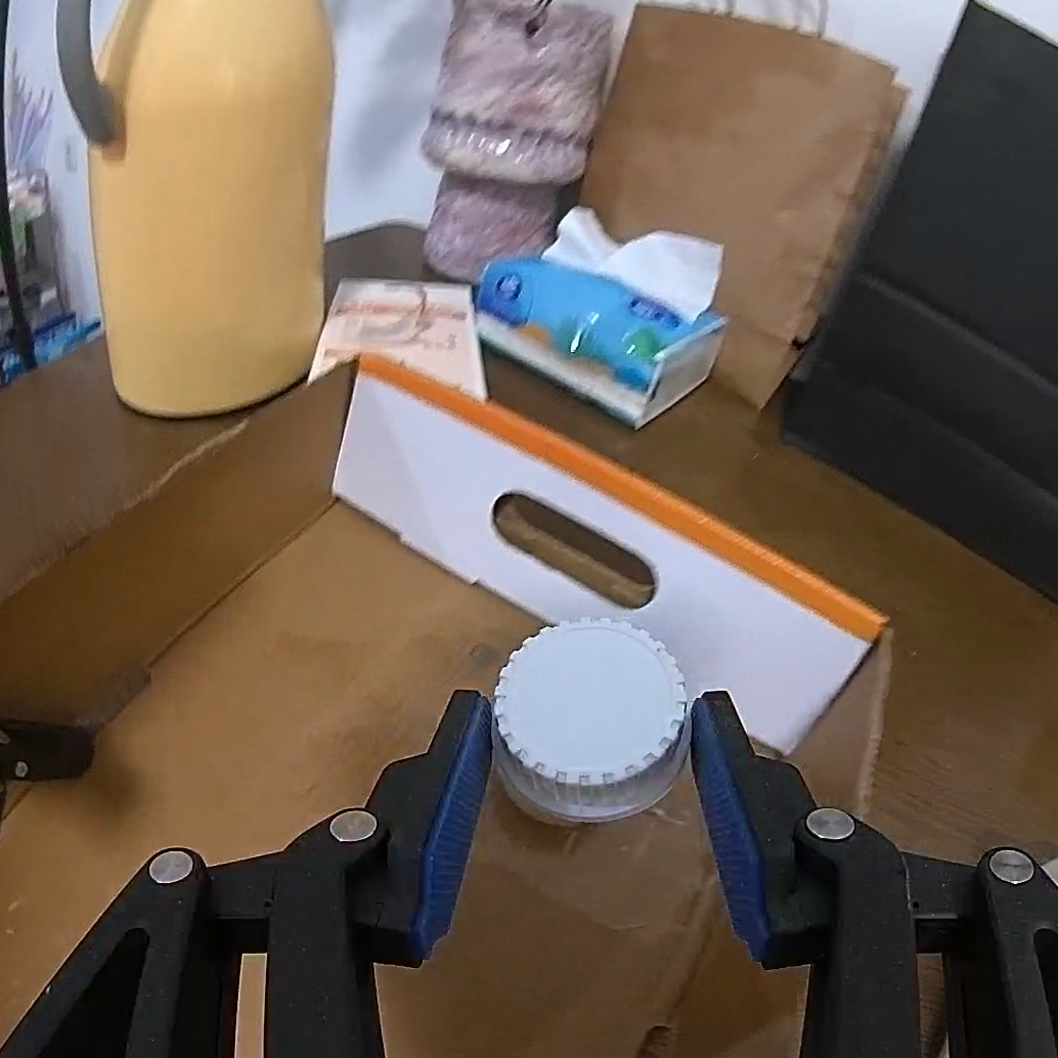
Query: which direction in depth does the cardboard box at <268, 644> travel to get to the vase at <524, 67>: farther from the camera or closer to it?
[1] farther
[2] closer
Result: 1
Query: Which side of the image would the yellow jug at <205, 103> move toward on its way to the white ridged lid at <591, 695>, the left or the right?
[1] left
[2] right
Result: 2
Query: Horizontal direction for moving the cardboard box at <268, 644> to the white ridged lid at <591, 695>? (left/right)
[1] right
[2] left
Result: 1
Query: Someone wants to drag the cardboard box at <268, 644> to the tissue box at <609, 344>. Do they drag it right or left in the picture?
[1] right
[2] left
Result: 1
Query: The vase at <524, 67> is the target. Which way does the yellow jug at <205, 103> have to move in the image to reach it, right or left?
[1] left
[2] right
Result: 2
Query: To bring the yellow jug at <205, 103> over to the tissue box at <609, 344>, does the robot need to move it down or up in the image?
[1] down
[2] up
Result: 1
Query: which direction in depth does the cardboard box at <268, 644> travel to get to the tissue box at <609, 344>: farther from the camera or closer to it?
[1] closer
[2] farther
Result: 2
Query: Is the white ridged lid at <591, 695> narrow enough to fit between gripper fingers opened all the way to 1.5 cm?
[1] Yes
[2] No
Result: 2
